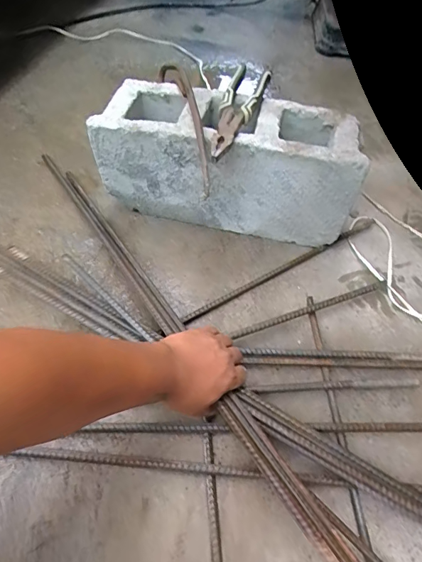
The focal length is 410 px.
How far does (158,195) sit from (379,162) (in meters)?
0.484

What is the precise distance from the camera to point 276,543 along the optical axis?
46.0cm

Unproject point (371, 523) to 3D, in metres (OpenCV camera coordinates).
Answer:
(0.186, 0.282, 0.476)

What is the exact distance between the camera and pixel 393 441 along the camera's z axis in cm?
52.8

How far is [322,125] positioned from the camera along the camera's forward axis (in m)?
0.613

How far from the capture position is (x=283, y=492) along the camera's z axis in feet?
1.396

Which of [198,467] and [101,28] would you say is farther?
[101,28]

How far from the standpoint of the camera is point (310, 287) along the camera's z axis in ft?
2.171

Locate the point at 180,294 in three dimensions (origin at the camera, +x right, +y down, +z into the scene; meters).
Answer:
(-0.048, 0.021, 0.648)

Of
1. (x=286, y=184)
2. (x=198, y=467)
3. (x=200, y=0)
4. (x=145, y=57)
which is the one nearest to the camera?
(x=198, y=467)

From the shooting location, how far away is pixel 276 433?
486mm

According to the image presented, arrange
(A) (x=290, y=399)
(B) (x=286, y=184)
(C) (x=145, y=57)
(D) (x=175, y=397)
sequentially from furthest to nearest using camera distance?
(C) (x=145, y=57) > (B) (x=286, y=184) > (A) (x=290, y=399) > (D) (x=175, y=397)

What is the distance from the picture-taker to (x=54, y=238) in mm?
695

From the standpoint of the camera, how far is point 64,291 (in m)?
0.585

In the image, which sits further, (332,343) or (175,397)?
(332,343)

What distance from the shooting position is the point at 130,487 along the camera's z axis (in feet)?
1.591

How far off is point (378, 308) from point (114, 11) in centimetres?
106.9

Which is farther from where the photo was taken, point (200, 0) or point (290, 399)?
point (200, 0)

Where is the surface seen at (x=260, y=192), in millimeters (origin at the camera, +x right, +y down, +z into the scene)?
(76, -136, 629)

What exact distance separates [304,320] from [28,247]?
460mm

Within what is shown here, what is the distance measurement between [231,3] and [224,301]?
3.568ft

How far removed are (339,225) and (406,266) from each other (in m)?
0.152

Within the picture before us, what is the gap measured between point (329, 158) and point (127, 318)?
0.353 meters
